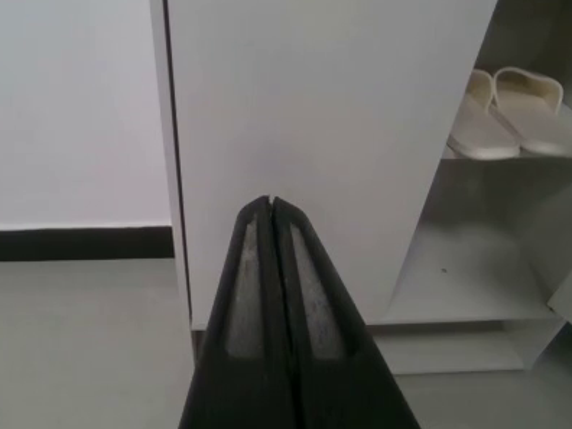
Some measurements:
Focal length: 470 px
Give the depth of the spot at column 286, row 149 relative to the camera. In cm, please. 43 cm
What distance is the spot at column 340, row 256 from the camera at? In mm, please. 537 mm
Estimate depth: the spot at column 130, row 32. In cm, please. 62 cm
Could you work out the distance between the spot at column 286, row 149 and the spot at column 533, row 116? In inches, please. 14 in
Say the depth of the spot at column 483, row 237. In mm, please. 788 mm
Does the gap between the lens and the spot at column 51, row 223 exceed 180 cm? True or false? false
